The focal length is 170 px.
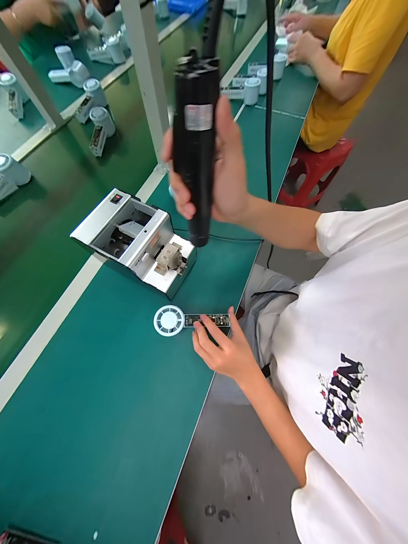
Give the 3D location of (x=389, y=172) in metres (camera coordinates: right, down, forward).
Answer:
(1.543, -0.824, 1.444)

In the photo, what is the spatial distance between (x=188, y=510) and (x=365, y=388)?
1122mm

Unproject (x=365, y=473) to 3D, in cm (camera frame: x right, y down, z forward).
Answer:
(17.4, 21.7, 18.7)

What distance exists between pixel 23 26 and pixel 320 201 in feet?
6.276

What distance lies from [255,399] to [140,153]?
4.739 feet

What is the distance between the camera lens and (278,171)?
0.955 m

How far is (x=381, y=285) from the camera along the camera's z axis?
22.4 centimetres

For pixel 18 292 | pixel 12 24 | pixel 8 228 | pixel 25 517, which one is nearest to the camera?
pixel 25 517

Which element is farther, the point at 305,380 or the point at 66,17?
the point at 66,17

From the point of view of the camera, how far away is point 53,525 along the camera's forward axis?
10.86 inches

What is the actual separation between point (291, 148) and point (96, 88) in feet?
2.699

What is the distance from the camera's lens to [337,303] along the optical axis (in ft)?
0.900

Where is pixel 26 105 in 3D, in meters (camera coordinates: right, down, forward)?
(-0.671, -0.627, 0.654)

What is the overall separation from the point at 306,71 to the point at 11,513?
1.561m

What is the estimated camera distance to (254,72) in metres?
0.714

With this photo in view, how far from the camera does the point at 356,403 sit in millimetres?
203

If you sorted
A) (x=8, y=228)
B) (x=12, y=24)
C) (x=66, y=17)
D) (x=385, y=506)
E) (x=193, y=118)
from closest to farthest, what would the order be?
(x=193, y=118) → (x=385, y=506) → (x=8, y=228) → (x=12, y=24) → (x=66, y=17)

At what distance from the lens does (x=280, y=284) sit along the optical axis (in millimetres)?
601

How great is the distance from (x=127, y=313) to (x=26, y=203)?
50.7cm

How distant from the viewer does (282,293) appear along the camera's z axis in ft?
1.721

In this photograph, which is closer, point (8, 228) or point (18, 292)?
point (8, 228)

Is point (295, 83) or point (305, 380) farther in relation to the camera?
point (295, 83)

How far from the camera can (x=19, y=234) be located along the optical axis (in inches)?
22.86
